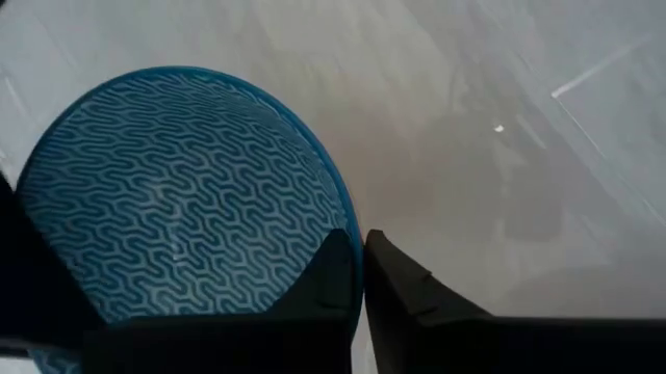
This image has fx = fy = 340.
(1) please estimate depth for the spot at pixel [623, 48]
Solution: It's about 151 millimetres away.
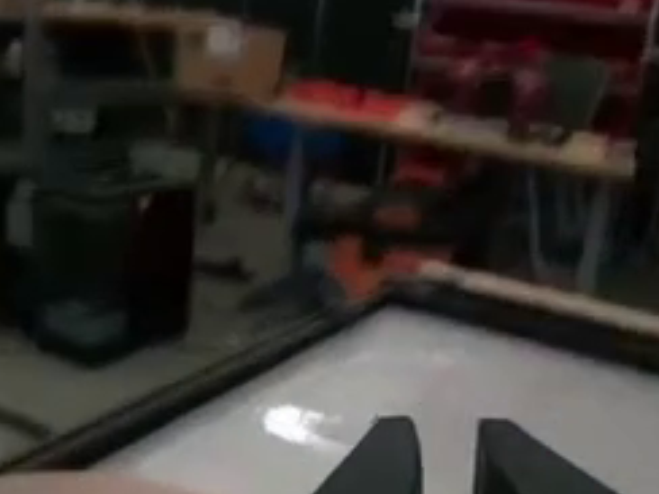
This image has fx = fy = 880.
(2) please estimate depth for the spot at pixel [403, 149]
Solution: It's about 3512 millimetres away.
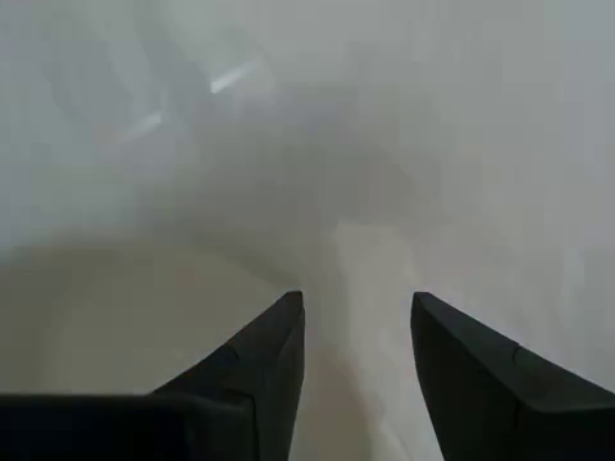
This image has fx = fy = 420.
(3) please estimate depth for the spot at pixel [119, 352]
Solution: It's about 206 millimetres away.
